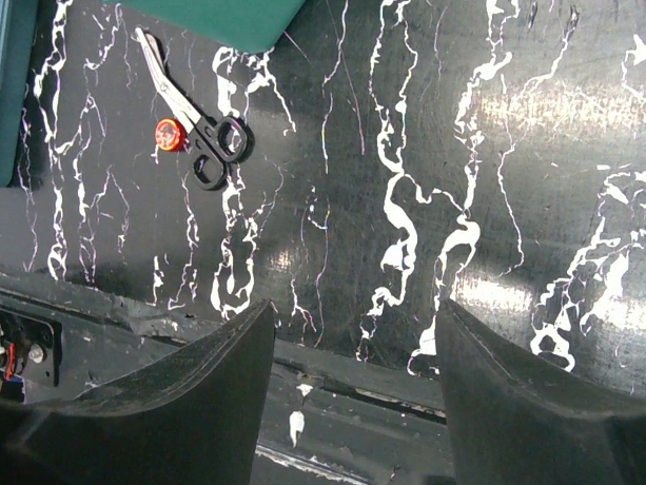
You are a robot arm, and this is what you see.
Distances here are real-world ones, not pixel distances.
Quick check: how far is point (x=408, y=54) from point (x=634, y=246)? 6.9in
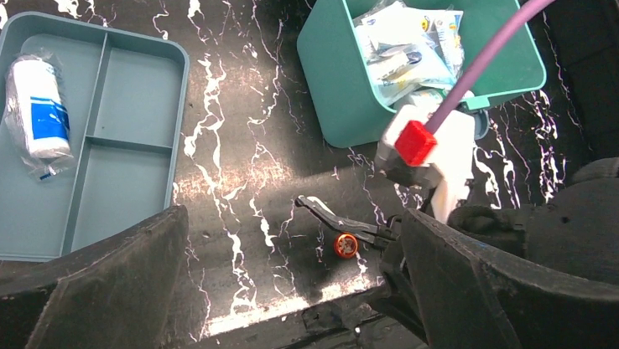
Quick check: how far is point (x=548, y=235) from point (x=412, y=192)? 11.9in
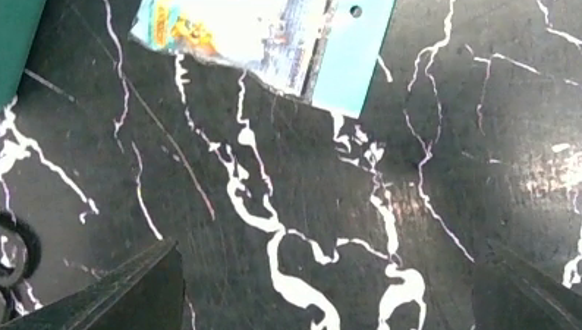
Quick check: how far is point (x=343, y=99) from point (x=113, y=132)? 4.1in
